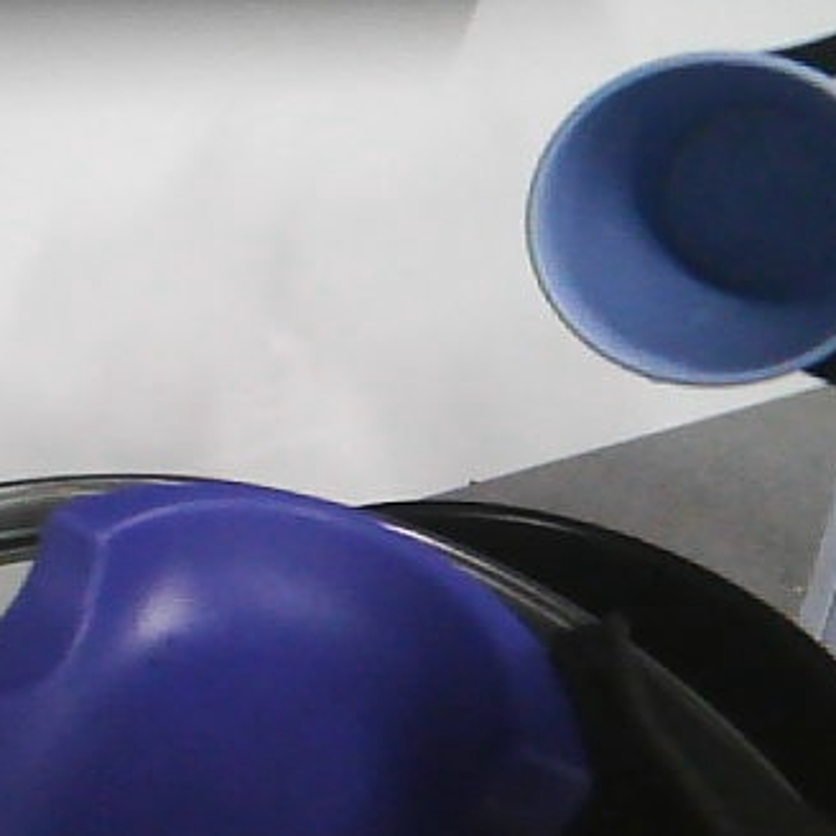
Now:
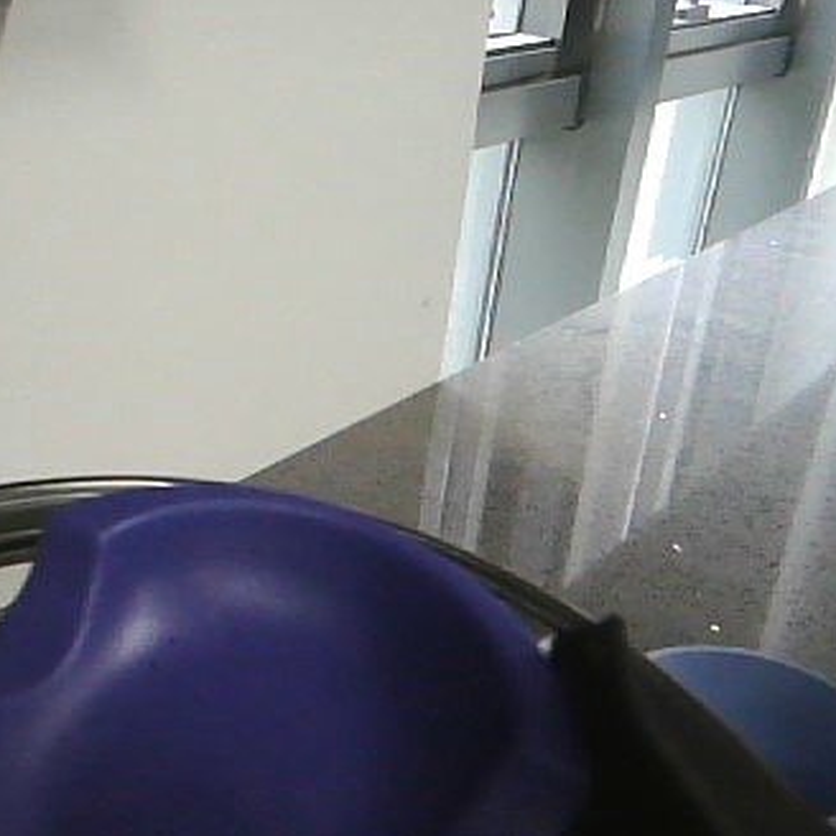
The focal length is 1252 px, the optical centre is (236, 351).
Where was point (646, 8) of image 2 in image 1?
out of view
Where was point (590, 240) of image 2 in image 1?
out of view
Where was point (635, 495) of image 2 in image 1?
out of view
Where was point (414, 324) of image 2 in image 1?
out of view
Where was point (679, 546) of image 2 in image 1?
out of view
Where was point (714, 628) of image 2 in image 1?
out of view
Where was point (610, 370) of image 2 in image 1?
out of view
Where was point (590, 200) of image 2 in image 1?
out of view
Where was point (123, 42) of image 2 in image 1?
out of view
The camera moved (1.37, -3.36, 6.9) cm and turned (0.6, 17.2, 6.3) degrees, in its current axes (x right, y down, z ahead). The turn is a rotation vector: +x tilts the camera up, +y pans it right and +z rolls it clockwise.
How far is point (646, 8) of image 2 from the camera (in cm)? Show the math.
In image 1: out of view, so can't triangulate
Depth ≈ 156.1 cm
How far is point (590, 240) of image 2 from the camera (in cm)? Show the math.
In image 1: out of view, so can't triangulate
Depth ≈ 167.5 cm
